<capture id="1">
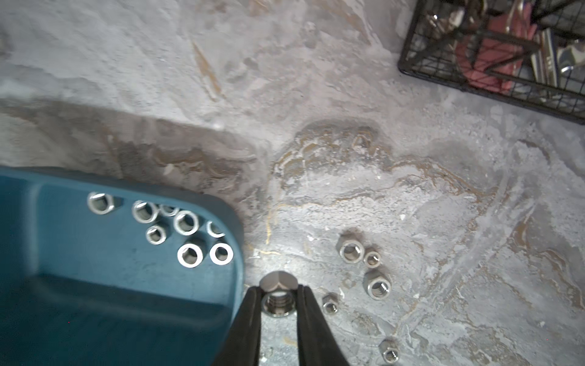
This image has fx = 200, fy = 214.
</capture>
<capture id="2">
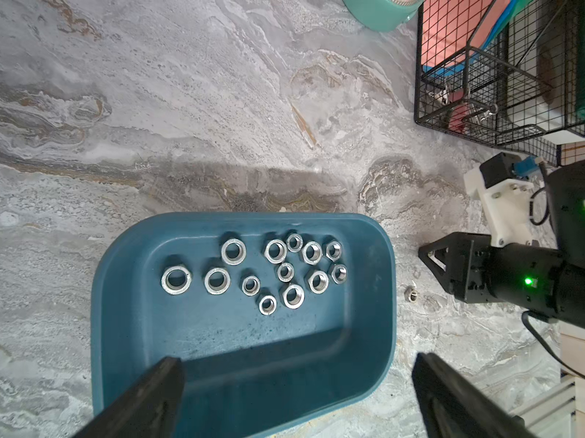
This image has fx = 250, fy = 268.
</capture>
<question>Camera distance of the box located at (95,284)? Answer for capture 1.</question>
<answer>Relative to the camera, the box located at (95,284) sits at a depth of 224 mm.</answer>
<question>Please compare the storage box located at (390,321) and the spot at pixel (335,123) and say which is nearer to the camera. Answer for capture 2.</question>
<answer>The storage box located at (390,321) and the spot at pixel (335,123) differ in depth, and the closer of them is the storage box located at (390,321).</answer>
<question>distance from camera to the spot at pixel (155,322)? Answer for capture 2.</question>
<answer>As far as I can tell, the spot at pixel (155,322) is 217 mm from the camera.</answer>
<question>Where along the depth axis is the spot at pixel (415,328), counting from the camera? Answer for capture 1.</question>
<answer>The distance between the lens and the spot at pixel (415,328) is 229 mm.</answer>
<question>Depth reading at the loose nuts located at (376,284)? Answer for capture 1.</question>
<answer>The distance from the camera to the loose nuts located at (376,284) is 217 mm.</answer>
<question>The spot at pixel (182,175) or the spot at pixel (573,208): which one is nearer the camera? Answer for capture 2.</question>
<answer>From the camera's viewpoint, the closer of the spot at pixel (182,175) and the spot at pixel (573,208) is the spot at pixel (573,208).</answer>
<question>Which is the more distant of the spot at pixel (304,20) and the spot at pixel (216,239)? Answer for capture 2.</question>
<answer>From the camera's viewpoint, the farther of the spot at pixel (304,20) and the spot at pixel (216,239) is the spot at pixel (304,20).</answer>
